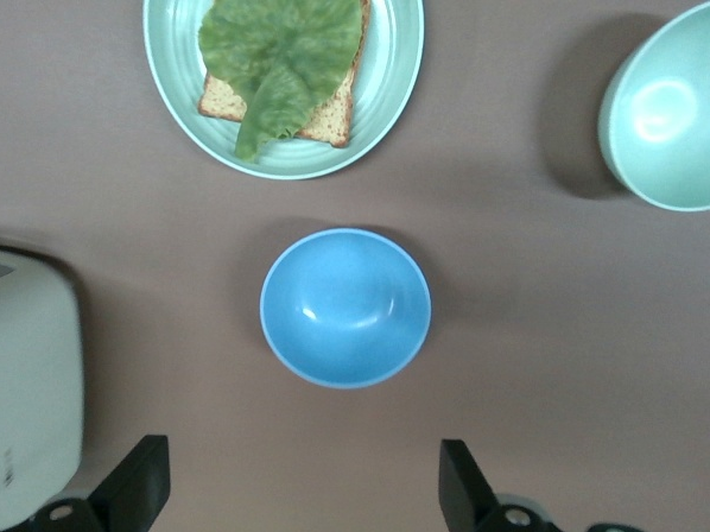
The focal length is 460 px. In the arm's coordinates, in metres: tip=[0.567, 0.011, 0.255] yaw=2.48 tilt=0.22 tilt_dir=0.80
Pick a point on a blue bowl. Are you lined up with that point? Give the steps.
Blue bowl: pixel (344, 293)
Where the gripper would land: (328, 276)
Gap right in the image ~ 0.014 m
Gap up in the image ~ -0.018 m
Image right, in the arm's axes = (cos(yaw), sin(yaw)) = (cos(2.48), sin(2.48)) = (-0.789, 0.614)
Image up, in the arm's axes = (-sin(yaw), cos(yaw)) = (-0.614, -0.789)
Move = gap right * image right + gap up * image up = 0.014 * (-0.789, 0.614) + (-0.018) * (-0.614, -0.789) = (0.000, 0.023) m
Goal = tip + move = (0.567, 0.011) + (0.000, 0.023) = (0.567, 0.034) m
Length of the move = sqrt(0.000**2 + 0.023**2) = 0.023 m
Lined up (within 0.02 m)? 0.023 >= 0.02, so no
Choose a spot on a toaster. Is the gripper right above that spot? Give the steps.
Toaster: pixel (17, 382)
Where the gripper would land: (328, 276)
Gap right in the image ~ -0.225 m
Gap up in the image ~ -0.053 m
Image right, in the arm's axes = (cos(yaw), sin(yaw)) = (cos(2.48), sin(2.48)) = (-0.789, 0.614)
Image up, in the arm's axes = (-sin(yaw), cos(yaw)) = (-0.614, -0.789)
Move = gap right * image right + gap up * image up = -0.225 * (-0.789, 0.614) + (-0.053) * (-0.614, -0.789) = (0.210, -0.096) m
Goal = tip + move = (0.567, 0.011) + (0.210, -0.096) = (0.777, -0.085) m
Length of the move = sqrt(0.210**2 + (-0.096)**2) = 0.231 m
Lined up (within 0.02 m)? 0.231 >= 0.02, so no
